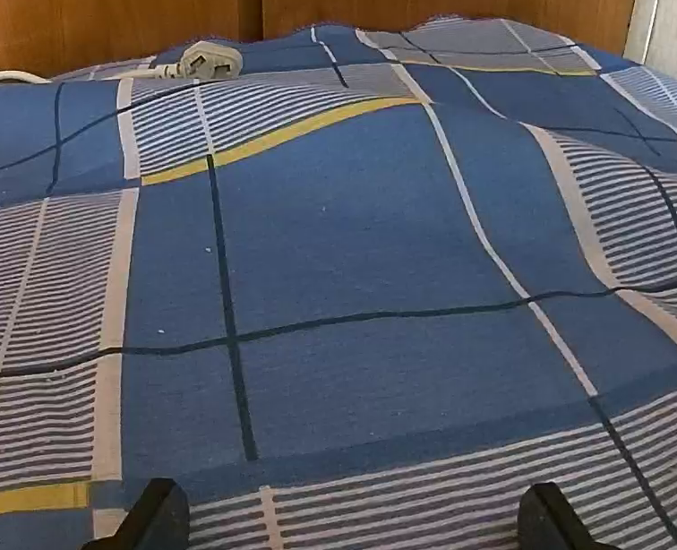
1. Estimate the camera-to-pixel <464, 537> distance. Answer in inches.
about 4.3 inches
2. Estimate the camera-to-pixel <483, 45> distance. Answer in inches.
about 16.4 inches
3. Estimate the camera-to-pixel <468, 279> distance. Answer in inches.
about 7.2 inches
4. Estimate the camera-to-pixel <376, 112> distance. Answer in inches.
about 8.8 inches
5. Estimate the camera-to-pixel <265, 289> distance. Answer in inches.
about 6.9 inches
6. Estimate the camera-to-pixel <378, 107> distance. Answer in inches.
about 8.8 inches
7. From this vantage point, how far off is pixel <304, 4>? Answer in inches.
about 16.6 inches
